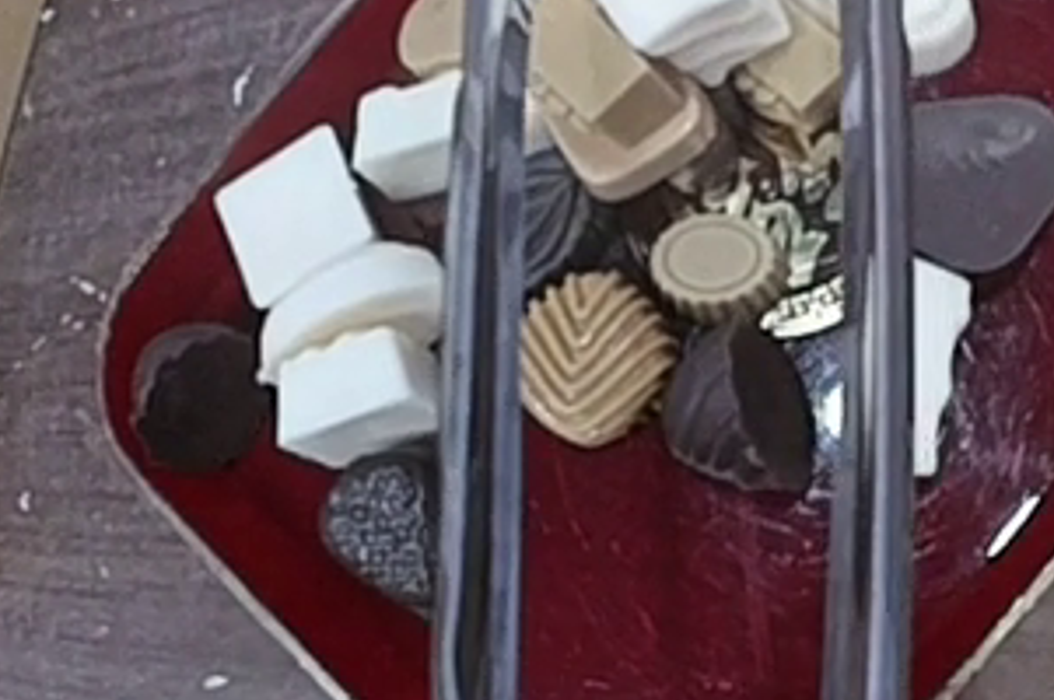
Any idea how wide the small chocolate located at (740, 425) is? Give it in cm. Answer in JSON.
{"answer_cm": 2}
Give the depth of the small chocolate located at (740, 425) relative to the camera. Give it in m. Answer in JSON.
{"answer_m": 0.18}
